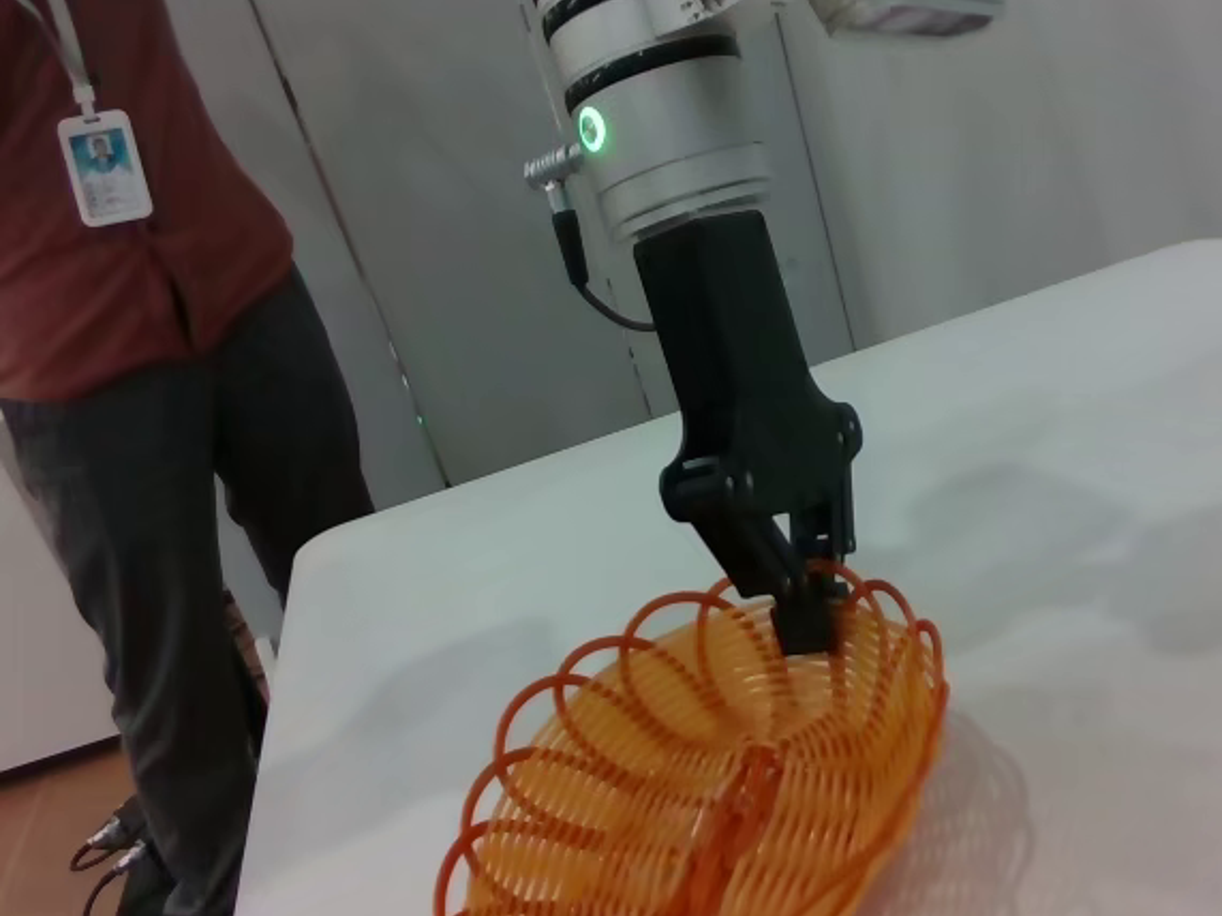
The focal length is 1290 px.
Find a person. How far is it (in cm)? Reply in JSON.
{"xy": [127, 414], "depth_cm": 114.8}
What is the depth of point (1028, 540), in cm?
54.0
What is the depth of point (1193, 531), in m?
0.52
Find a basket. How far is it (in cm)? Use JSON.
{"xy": [709, 842], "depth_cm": 38.0}
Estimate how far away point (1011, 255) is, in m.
1.25
